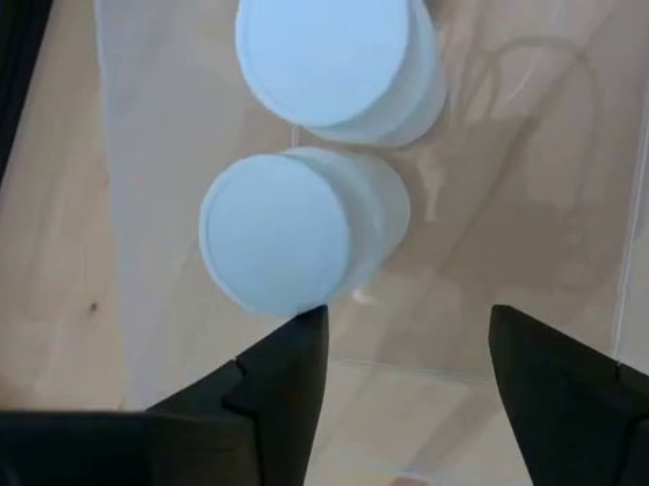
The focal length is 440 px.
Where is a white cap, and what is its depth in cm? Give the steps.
Location: (274, 215)
Endpoints: (275, 155), (275, 314)
Size in the image = 314 - 155 = 159 px
Actual size ≈ 3.6 cm
Distance from the camera = focal length * actual size / size in the image = 440 * 3.6 / 159 = 10.0 cm
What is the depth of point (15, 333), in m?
0.220
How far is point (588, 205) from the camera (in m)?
0.150
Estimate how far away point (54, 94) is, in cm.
18.7
